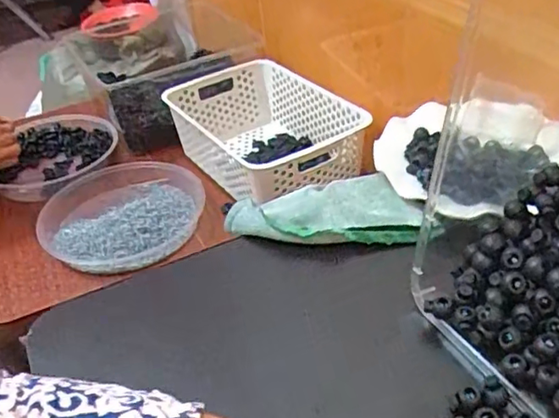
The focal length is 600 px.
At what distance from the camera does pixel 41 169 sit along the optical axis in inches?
43.89

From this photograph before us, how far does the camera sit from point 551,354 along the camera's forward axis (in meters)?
0.348

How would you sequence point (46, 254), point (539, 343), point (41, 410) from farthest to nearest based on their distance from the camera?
1. point (46, 254)
2. point (539, 343)
3. point (41, 410)

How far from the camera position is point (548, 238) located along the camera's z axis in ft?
1.228

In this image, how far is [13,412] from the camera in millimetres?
280

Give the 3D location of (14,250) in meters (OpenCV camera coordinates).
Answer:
(-0.391, 0.062, 0.882)

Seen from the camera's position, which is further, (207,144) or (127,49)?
(127,49)

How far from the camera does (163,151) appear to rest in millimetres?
1118

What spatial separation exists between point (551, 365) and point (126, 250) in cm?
60.2

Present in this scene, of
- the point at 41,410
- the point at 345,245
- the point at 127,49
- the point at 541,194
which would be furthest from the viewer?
the point at 127,49

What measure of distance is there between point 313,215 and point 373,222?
1.96 inches

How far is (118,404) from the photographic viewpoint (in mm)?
289

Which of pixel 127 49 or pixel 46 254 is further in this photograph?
pixel 127 49

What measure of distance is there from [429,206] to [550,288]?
88 millimetres

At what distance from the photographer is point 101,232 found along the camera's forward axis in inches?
33.80

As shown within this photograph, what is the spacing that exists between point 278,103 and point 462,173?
2.008ft

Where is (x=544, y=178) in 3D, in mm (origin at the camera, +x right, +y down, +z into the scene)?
(175, -20, 393)

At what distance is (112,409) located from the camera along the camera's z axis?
0.939ft

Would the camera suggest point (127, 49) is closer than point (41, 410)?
No

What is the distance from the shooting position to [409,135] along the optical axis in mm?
573

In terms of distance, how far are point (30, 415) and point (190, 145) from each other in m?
0.764

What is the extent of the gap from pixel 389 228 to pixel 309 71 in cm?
76.2

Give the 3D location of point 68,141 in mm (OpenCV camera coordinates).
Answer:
(-408, -130, 1155)
